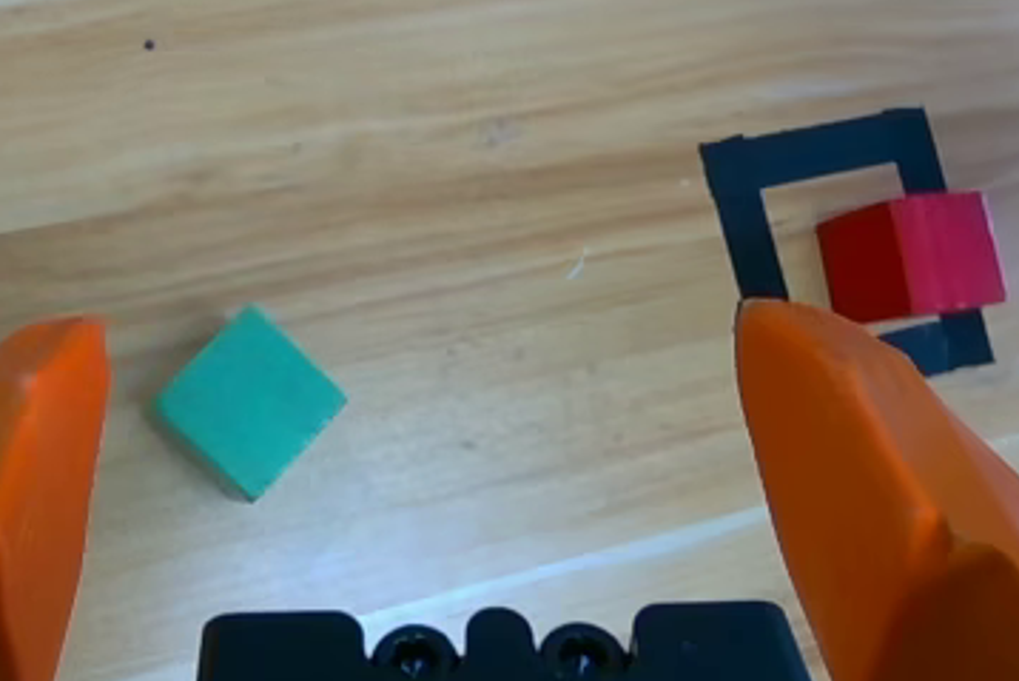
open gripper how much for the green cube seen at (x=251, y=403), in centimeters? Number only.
4.0
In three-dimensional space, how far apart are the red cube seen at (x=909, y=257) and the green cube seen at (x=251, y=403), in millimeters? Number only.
229
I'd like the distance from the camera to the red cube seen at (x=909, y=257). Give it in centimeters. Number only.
37.7
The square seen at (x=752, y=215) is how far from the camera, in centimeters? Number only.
40.9
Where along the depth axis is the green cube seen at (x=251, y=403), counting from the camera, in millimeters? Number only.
314
